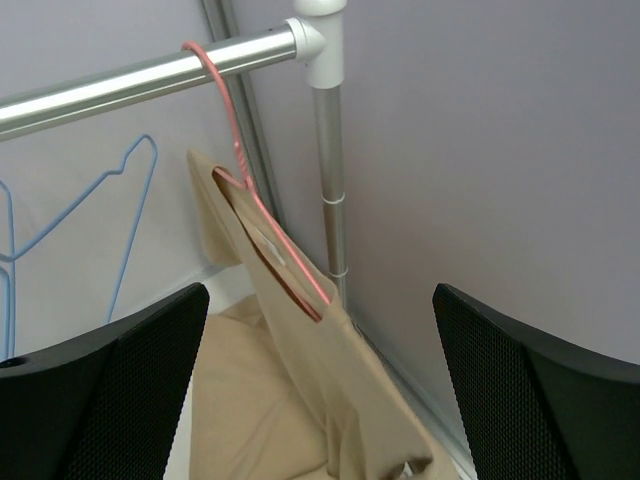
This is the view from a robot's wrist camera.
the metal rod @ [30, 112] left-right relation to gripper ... left
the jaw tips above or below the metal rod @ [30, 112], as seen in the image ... below
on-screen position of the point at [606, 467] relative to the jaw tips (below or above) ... below
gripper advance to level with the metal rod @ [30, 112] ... 9.5 centimeters
